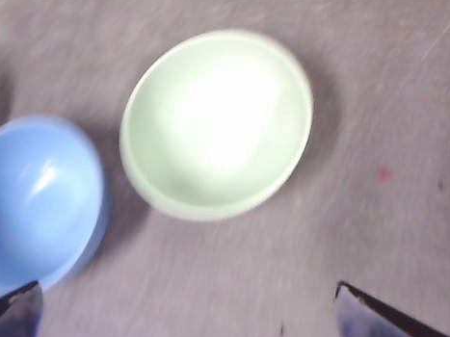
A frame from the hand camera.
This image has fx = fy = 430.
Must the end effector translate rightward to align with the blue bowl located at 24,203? No.
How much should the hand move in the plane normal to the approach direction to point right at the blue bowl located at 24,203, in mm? 147 mm to the left, then 65 mm down.
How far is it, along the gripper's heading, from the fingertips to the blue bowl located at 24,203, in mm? 250 mm.
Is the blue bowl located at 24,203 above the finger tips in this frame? Yes.
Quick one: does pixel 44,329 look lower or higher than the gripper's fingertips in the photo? Lower.
